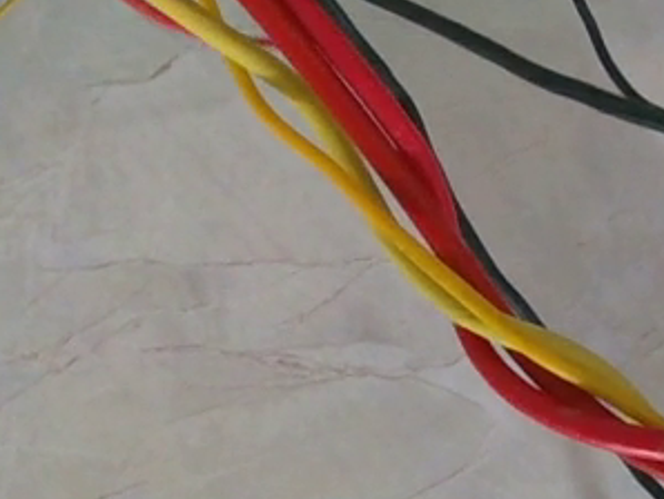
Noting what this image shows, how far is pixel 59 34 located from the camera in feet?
0.78

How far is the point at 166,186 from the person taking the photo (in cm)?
24.4

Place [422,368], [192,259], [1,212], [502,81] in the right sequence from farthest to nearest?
[502,81] > [422,368] > [192,259] > [1,212]

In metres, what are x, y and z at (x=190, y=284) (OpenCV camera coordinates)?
(-0.039, 0.009, 0.242)

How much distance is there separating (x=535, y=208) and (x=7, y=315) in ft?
0.58

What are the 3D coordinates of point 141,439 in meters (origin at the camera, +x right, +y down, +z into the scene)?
(-0.049, 0.049, 0.228)

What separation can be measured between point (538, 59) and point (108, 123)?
0.16m

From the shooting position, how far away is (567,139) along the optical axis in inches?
12.49

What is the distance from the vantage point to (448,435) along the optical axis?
270 millimetres

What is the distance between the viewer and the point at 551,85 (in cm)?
31.2

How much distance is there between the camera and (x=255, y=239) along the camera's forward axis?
0.25 m

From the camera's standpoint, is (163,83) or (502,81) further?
(502,81)

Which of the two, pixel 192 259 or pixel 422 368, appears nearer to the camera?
pixel 192 259

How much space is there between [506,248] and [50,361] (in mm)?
152

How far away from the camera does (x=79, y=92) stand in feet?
0.78

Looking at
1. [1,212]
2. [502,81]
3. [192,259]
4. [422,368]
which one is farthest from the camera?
[502,81]

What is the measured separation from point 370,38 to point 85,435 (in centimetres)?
15.2

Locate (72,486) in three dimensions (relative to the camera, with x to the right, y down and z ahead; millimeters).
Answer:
(-64, 59, 218)

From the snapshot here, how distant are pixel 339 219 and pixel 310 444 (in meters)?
0.07

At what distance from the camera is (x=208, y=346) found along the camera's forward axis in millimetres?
241

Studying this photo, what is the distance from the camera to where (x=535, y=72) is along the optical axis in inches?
12.18

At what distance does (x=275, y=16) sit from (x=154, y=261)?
153 millimetres
